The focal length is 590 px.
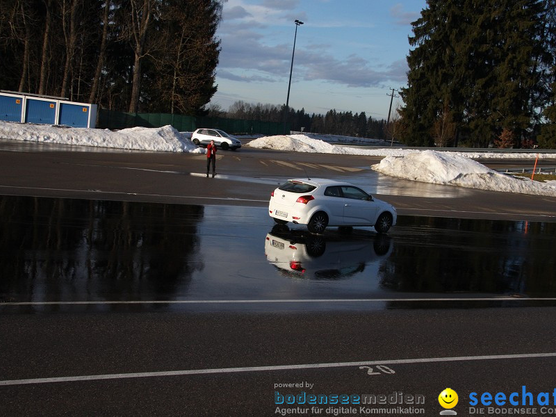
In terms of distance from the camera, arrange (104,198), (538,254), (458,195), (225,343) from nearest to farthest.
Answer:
(225,343) < (538,254) < (104,198) < (458,195)

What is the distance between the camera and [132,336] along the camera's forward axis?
7365 mm

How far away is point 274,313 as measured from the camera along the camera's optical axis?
8.92m

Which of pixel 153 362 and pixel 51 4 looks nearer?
pixel 153 362

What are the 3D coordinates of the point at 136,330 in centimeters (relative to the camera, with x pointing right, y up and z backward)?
(-182, -157, -762)

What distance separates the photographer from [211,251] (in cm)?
1301

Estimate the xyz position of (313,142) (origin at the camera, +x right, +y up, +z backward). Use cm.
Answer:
(351, 664, -5886)

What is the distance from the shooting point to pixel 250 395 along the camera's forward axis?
590 cm

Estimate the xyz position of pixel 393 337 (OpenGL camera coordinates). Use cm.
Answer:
(160, -179, -816)

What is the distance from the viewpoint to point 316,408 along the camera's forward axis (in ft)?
19.0

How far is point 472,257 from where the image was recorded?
14.9 meters

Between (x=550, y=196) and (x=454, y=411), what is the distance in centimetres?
3168

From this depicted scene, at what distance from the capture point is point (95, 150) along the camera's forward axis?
37118mm

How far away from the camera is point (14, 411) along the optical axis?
17.1 feet

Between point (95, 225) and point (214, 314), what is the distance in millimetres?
7035

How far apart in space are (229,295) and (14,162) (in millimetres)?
20287

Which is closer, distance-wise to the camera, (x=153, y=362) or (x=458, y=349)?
(x=153, y=362)

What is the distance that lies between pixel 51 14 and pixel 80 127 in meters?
17.5

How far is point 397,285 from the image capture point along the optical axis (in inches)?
454

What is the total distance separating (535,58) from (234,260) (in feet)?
242

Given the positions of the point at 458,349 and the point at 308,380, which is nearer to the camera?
the point at 308,380

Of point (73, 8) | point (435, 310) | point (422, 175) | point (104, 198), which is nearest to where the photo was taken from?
point (435, 310)

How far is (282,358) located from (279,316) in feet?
5.74
